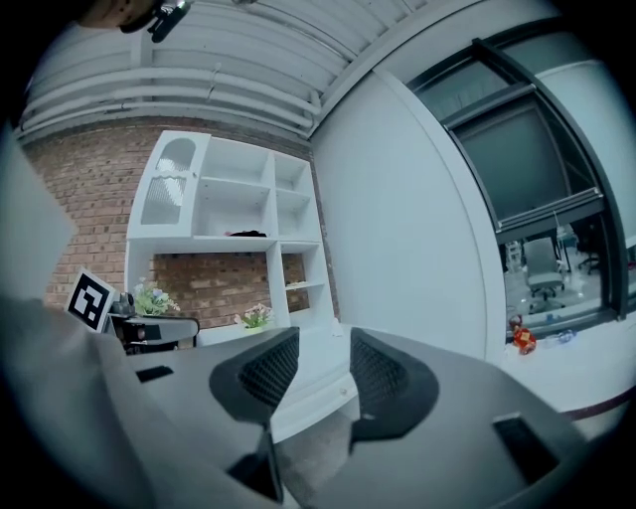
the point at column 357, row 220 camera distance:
1.092 m
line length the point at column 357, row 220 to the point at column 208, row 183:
0.980 m
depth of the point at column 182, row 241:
0.519 m
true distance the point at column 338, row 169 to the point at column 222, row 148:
0.928 m
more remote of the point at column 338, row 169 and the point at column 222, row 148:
the point at column 338, row 169
